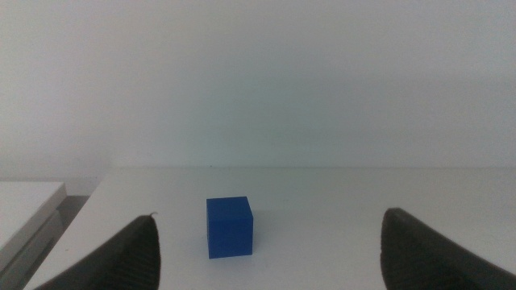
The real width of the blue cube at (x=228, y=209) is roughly 51 millimeters.
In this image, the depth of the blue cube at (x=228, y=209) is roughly 424 millimeters.
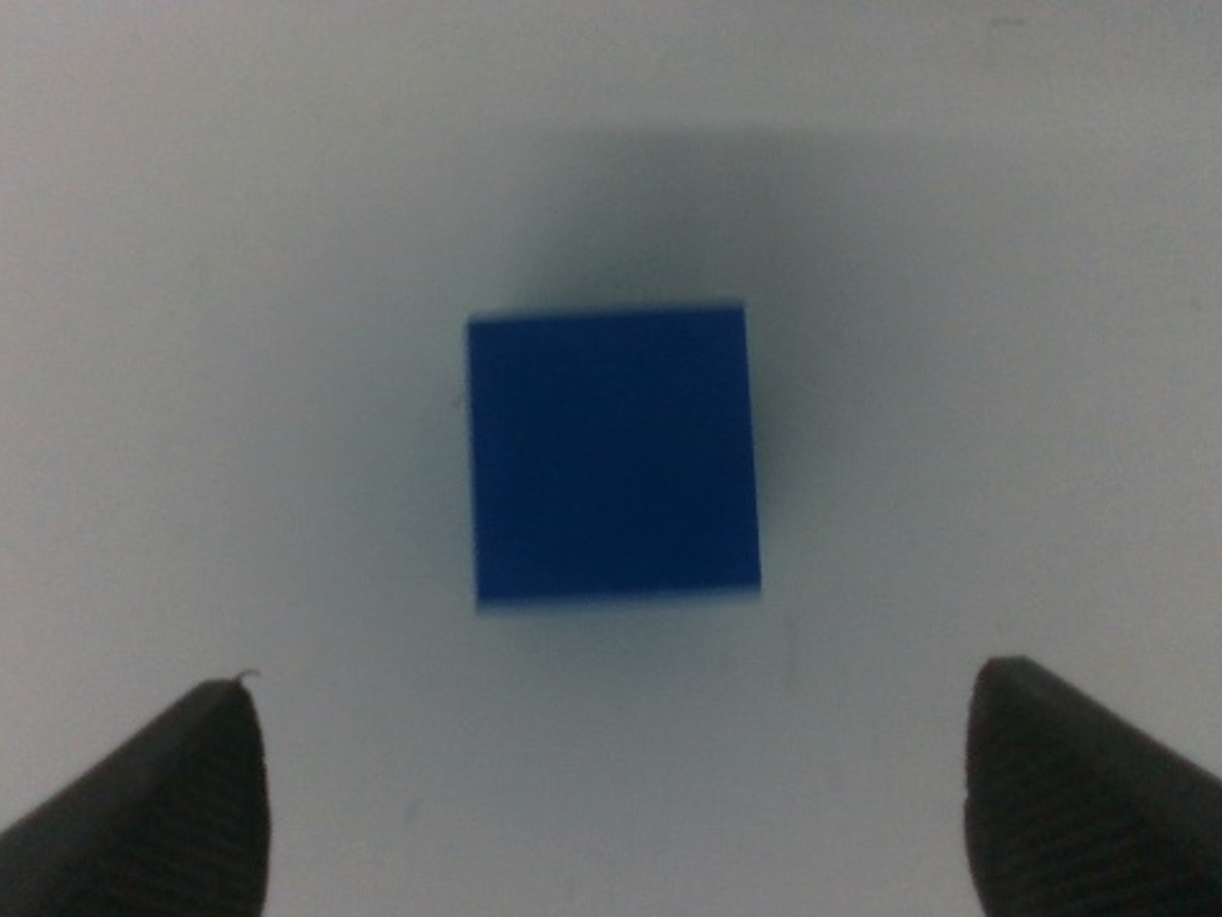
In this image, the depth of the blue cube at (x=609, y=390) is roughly 202 millimeters.
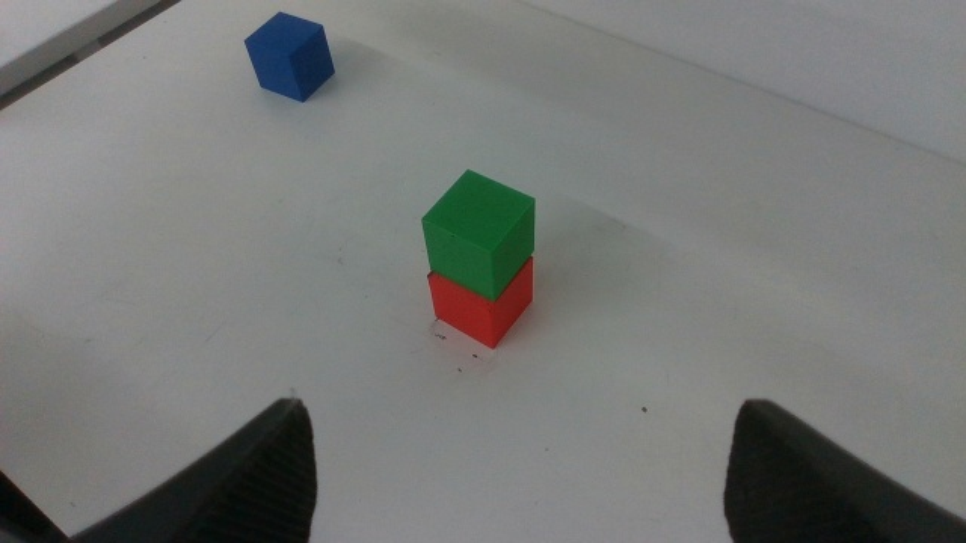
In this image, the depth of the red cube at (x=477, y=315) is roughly 451 millimeters.
